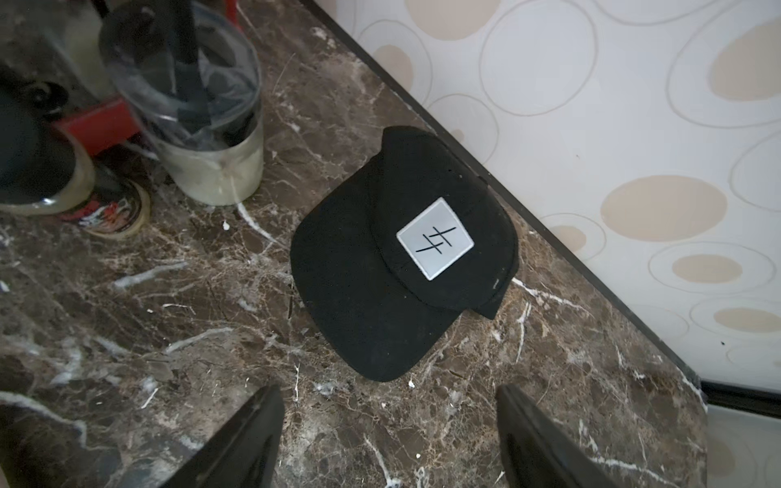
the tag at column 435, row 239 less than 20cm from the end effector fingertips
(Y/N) Y
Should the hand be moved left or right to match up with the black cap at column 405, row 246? Easy: right.
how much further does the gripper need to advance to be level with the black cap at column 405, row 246 14cm in the pointing direction.
